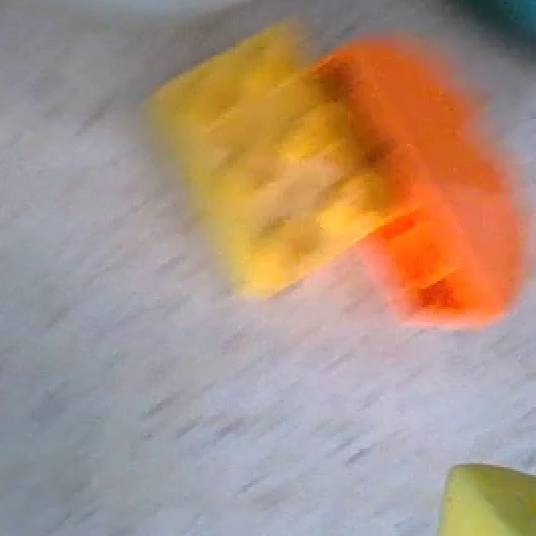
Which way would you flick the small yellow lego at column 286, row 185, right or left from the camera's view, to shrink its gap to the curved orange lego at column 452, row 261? right
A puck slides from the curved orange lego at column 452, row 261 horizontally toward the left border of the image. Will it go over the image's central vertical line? yes
